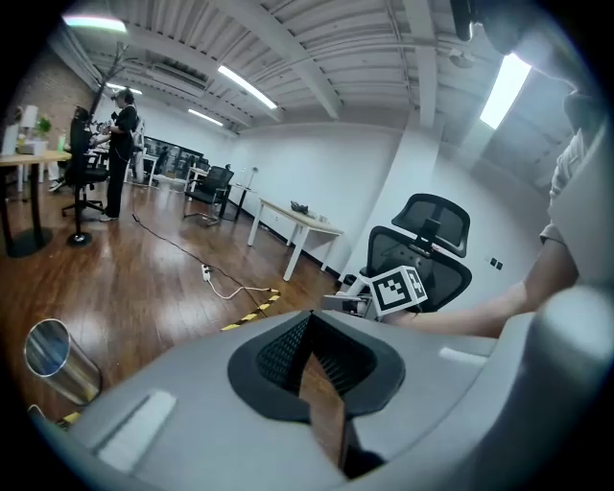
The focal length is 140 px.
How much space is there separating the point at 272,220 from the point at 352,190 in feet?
6.18

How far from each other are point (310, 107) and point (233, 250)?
11.162 feet

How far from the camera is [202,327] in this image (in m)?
0.73

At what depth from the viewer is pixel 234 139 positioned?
15.088 ft

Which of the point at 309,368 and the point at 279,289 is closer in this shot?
the point at 309,368

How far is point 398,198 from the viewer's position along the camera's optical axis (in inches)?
64.76

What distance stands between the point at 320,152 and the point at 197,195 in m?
2.31

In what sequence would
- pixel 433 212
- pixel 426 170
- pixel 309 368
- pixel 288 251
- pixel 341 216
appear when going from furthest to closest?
pixel 288 251 > pixel 341 216 > pixel 426 170 > pixel 309 368 > pixel 433 212

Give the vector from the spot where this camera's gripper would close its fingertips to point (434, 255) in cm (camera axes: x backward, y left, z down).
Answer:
(-42.7, -56.7, 0.9)

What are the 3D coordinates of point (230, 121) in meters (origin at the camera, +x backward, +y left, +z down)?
(-4.226, 2.968, -4.660)

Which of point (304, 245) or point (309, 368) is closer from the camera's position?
point (309, 368)

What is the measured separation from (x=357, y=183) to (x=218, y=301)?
2.35 m

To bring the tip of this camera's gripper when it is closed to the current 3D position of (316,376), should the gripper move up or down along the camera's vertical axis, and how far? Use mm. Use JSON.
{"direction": "down", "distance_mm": 830}

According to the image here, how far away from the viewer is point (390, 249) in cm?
75.5

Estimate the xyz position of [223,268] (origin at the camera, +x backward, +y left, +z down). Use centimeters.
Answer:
(-138.4, 89.0, 27.5)

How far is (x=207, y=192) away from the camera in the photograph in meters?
2.24

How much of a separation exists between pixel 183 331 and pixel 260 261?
1.28 meters

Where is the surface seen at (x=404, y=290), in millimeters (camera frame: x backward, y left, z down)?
(-197, -151, 76)

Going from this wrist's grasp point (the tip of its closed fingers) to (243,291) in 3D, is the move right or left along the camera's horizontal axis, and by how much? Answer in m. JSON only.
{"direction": "left", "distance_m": 0.597}

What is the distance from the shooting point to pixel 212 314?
0.85m

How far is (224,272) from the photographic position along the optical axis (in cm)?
132.2

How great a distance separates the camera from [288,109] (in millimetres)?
2897

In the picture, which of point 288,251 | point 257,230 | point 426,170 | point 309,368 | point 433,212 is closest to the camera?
point 433,212

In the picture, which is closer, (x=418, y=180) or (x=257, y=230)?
(x=418, y=180)

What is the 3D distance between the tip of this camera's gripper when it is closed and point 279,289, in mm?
1482

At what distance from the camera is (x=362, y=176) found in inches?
82.92

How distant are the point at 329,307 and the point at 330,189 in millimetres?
2394
